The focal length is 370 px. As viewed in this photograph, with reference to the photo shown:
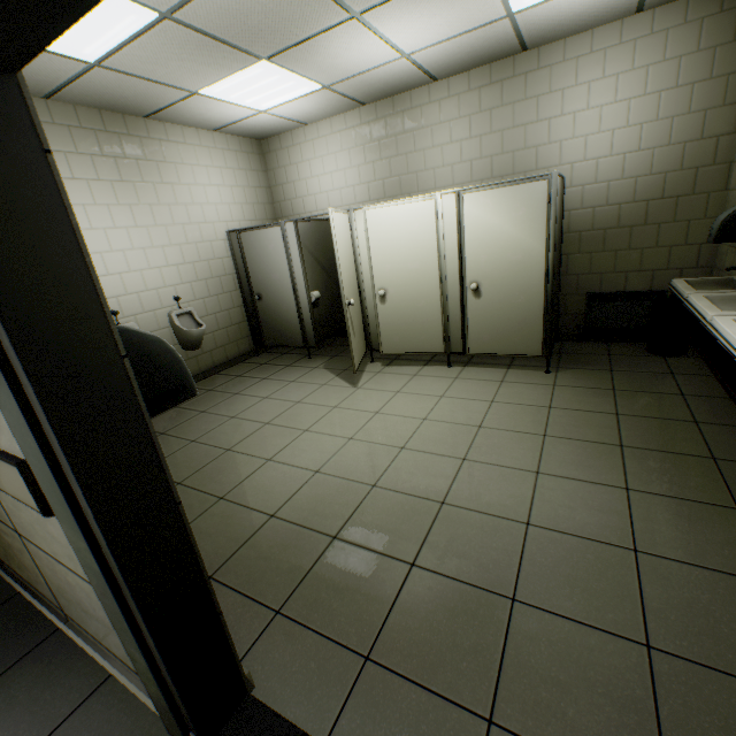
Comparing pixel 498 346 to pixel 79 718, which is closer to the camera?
pixel 79 718

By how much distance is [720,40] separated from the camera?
3.36 m

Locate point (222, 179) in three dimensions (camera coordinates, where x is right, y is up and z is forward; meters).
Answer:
(-2.14, 2.77, 5.42)

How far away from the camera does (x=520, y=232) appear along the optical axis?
364 cm

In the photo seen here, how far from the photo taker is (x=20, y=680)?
164 cm

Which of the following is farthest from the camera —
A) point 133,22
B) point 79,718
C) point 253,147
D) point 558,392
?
point 253,147

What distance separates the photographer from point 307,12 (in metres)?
2.80

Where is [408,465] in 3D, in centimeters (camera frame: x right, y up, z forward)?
(31, -73, 277)

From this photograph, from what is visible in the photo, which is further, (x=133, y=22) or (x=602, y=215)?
(x=602, y=215)

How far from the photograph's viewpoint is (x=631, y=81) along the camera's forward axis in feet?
12.2

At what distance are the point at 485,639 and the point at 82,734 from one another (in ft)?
5.34

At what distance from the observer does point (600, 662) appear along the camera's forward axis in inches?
55.9

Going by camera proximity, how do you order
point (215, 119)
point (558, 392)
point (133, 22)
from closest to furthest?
point (133, 22)
point (558, 392)
point (215, 119)

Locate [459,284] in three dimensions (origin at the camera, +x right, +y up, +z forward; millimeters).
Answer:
(1018, 928, 4098)

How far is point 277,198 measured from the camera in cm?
625

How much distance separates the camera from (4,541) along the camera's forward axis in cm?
187

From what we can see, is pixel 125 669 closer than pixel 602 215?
Yes

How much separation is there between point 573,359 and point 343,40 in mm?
3954

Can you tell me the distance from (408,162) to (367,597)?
5.12 meters

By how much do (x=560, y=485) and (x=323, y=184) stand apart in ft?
17.5

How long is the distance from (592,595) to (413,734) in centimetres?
97

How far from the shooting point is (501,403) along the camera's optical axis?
137 inches

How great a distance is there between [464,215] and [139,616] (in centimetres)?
396
